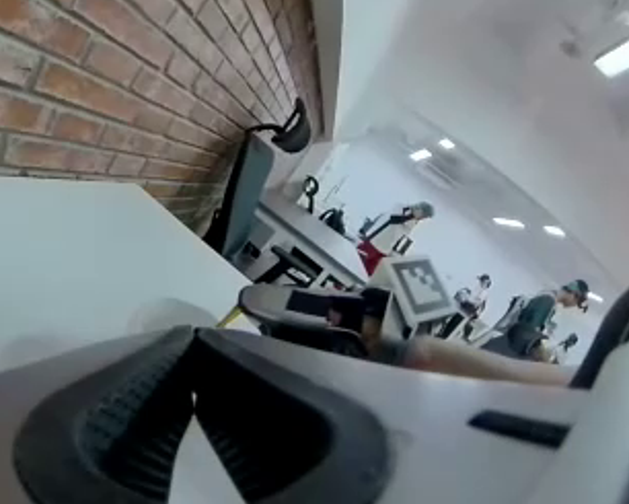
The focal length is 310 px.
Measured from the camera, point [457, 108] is 10ft away.
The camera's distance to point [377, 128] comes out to 14ft.
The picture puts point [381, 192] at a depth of 15ft.
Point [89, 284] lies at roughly 1ft from the camera.
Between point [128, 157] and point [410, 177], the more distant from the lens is point [410, 177].
